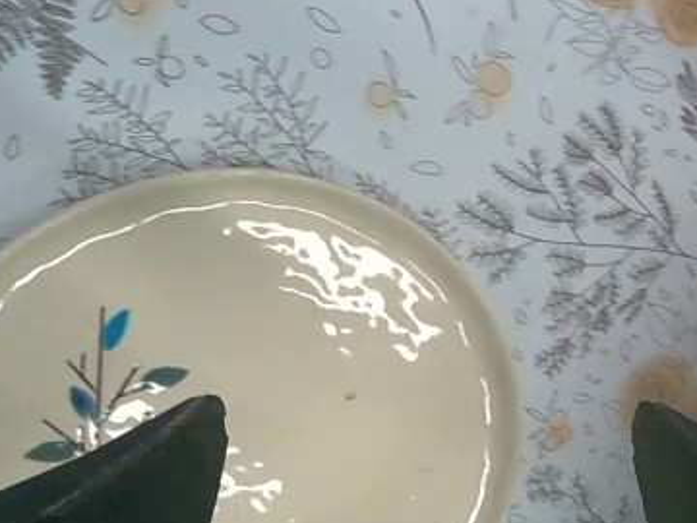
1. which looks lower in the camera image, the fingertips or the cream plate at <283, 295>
the fingertips
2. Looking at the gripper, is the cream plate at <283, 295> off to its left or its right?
left
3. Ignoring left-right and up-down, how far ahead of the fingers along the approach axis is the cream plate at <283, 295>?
approx. 85 mm
